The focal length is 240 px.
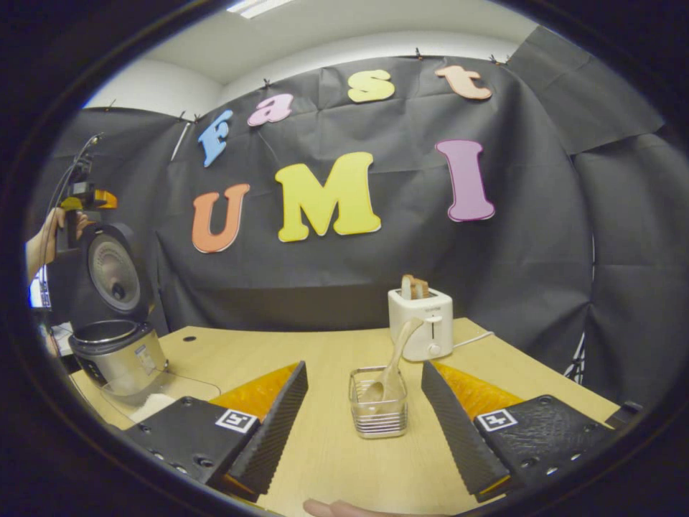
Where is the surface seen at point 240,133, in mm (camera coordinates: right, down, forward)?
(-485, -668, 882)

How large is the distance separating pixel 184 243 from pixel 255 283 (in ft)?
1.480

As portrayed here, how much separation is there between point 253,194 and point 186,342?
673 mm

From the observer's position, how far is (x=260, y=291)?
31.45 inches

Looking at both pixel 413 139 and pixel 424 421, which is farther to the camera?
pixel 413 139

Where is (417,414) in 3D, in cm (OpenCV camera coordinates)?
(10.8, 26.7, 27.3)

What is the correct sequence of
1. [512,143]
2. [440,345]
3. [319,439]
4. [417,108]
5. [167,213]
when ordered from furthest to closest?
[167,213] > [417,108] > [512,143] > [440,345] > [319,439]

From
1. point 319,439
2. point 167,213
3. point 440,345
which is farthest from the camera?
point 167,213

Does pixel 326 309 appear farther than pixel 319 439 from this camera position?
Yes

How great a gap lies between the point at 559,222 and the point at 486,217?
0.956 feet

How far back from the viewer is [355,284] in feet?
2.382

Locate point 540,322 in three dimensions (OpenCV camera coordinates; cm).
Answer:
(64.9, 22.2, 56.3)

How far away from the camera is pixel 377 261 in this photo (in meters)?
0.711

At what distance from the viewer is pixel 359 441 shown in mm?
227

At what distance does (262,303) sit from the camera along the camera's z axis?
2.627 ft

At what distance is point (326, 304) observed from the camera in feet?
2.463

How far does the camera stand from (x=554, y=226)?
546mm

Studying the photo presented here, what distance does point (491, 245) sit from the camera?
63.0 centimetres

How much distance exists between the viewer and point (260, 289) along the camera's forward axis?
79.8cm

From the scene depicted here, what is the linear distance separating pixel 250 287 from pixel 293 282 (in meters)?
0.176

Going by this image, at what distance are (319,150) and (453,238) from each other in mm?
569

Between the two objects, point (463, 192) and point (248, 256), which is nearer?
point (463, 192)

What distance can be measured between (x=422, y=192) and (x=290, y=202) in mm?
436
